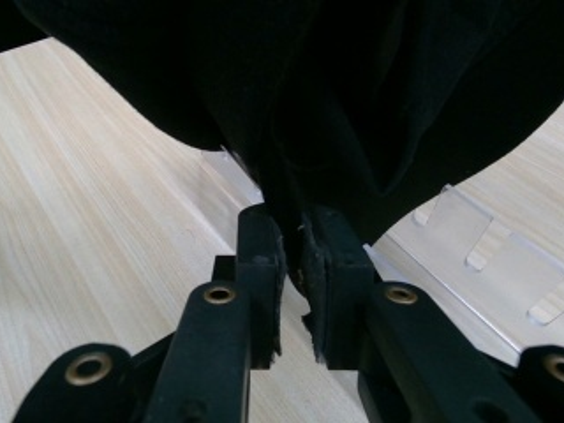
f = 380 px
**Question:** What's the range from the camera to pixel (108, 228)?
**Answer:** 0.254 meters

**Question:** Depth to pixel (487, 256), please.
**Answer:** 0.245 meters

**Question:** So how far away from us is the tray near (496, 263) in this picture?
**Answer:** 0.218 meters

**Question:** Can you tell how far pixel (212, 191) is from the camera?
**Answer:** 0.281 meters

